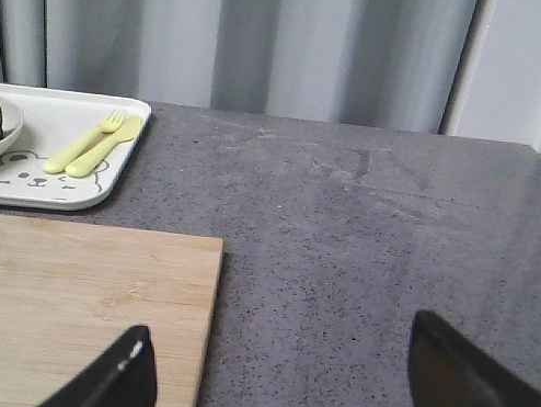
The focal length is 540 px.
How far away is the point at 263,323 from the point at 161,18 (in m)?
0.498

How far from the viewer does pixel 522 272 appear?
0.476 m

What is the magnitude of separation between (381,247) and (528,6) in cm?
39.6

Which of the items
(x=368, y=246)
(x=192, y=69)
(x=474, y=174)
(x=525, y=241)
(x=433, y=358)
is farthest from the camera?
(x=192, y=69)

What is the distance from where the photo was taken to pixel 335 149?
666 mm

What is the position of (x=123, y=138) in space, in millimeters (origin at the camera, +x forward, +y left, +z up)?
(603, 163, 72)

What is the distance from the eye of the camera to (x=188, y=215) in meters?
0.495

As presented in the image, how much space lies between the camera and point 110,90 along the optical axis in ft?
2.548

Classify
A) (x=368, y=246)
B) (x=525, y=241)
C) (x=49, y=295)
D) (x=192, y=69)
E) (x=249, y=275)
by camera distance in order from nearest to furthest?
(x=49, y=295) → (x=249, y=275) → (x=368, y=246) → (x=525, y=241) → (x=192, y=69)

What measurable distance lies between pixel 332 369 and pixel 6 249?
24.8cm

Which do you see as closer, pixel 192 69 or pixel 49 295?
pixel 49 295

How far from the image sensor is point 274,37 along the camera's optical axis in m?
0.719

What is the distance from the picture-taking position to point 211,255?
1.362 ft

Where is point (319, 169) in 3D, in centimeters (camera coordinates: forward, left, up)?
(61.1, -5.5, 3.9)

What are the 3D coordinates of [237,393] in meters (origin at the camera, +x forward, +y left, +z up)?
(0.326, 0.020, -0.115)

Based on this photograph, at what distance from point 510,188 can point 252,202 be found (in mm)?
311

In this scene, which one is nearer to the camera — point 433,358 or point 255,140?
point 433,358

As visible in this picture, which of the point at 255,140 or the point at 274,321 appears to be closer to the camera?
the point at 274,321

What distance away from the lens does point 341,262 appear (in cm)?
45.7

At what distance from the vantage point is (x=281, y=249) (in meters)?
0.465

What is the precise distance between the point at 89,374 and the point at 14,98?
66.7cm

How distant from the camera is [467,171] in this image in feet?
2.136

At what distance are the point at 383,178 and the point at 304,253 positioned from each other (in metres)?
0.192
